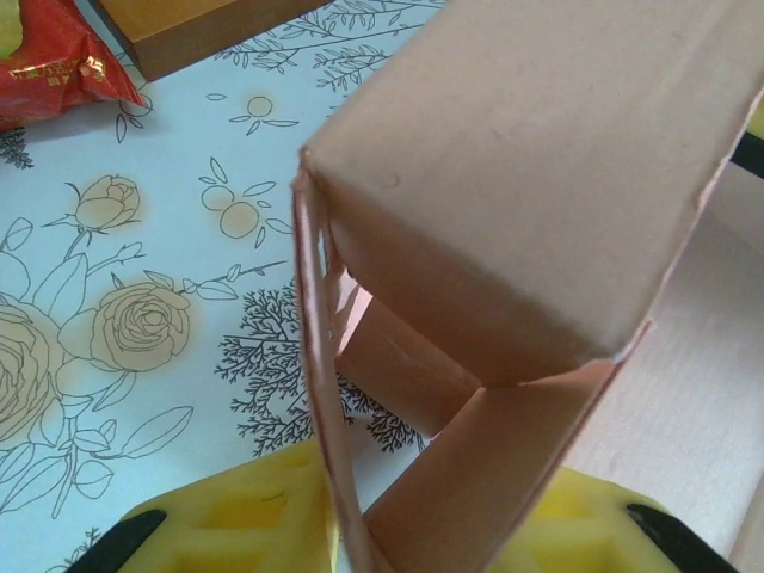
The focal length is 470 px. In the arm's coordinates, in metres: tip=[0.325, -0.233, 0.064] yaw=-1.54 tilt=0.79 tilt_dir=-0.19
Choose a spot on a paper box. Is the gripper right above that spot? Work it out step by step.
Paper box: at (503, 197)
Where the gripper would land: (360, 450)
Gap right in the image ≈ -0.001 m
Gap up in the image ≈ 0.028 m
Image right, in the arm's axes = (cos(yaw), sin(yaw)) = (cos(-1.54), sin(-1.54)) = (0.031, -1.000)
Image up, in the arm's axes = (-sin(yaw), cos(yaw)) = (1.000, 0.031)
Move = gap right × image right + gap up × image up = -0.001 × (0.031, -1.000) + 0.028 × (1.000, 0.031) = (0.028, 0.002) m
New position = tip + move = (0.325, -0.233) + (0.028, 0.002) = (0.353, -0.231) m
Distance to move = √(0.028² + 0.002²) = 0.028 m
Lined up (within 0.02 m)? 0.028 ≥ 0.02, so no
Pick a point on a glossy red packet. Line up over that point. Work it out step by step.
Glossy red packet: at (62, 68)
Where the gripper would land: (360, 450)
Gap right in the image ≈ -0.084 m
Gap up in the image ≈ 0.097 m
Image right, in the arm's axes = (cos(yaw), sin(yaw)) = (cos(-1.54), sin(-1.54)) = (0.031, -1.000)
Image up, in the arm's axes = (-sin(yaw), cos(yaw)) = (1.000, 0.031)
Move = gap right × image right + gap up × image up = -0.084 × (0.031, -1.000) + 0.097 × (1.000, 0.031) = (0.094, 0.087) m
New position = tip + move = (0.325, -0.233) + (0.094, 0.087) = (0.419, -0.146) m
Distance to move = √(0.094² + 0.087²) = 0.128 m
Lined up before the move (within 0.02 m)? 0.128 ≥ 0.02, so no
